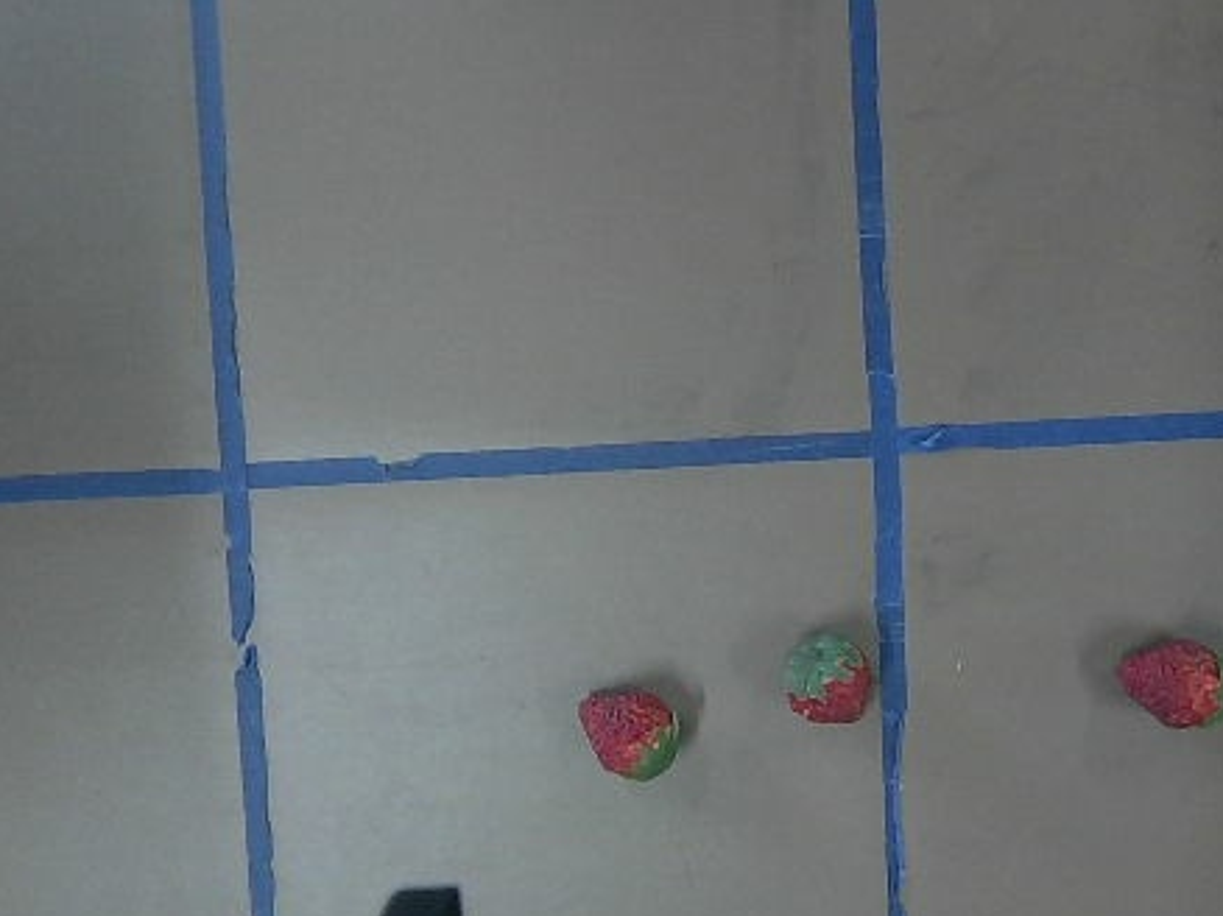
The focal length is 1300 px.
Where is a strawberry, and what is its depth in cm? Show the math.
Location: (825, 666)
Opposite edges: (786, 677), (872, 677)
Size in the image = 872 - 786 = 86 px
True size ≈ 3.1 cm
Depth = focal length · true size / size in the image = 1300 · 3.1 / 86 = 46.9 cm
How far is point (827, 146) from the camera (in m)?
0.48
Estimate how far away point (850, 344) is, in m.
0.48
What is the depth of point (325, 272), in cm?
48.2
